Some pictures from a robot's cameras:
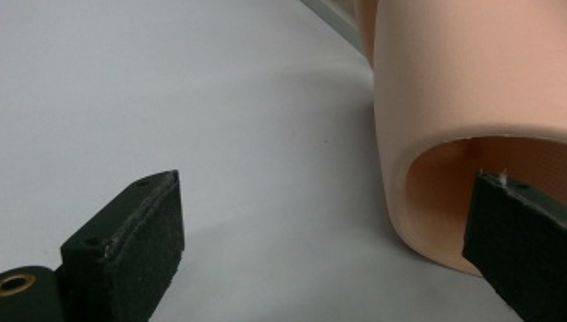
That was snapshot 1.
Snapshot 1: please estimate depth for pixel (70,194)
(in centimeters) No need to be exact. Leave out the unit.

14

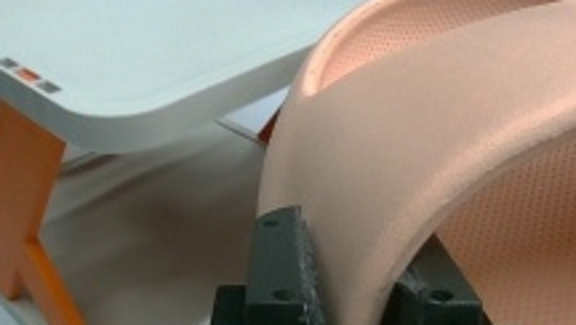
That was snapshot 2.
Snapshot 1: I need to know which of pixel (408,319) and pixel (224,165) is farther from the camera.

pixel (224,165)

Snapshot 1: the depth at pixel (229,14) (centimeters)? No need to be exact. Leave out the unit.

28

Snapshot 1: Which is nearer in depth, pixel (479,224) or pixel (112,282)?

pixel (112,282)

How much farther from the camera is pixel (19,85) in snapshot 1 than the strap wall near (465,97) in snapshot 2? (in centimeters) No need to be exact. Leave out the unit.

9

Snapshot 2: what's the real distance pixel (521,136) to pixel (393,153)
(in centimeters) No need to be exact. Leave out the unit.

2

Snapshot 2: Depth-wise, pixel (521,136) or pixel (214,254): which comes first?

pixel (521,136)

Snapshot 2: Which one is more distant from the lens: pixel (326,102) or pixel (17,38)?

pixel (17,38)

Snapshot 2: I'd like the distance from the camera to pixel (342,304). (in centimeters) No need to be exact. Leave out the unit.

8

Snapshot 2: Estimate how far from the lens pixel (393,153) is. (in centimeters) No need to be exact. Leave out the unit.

9

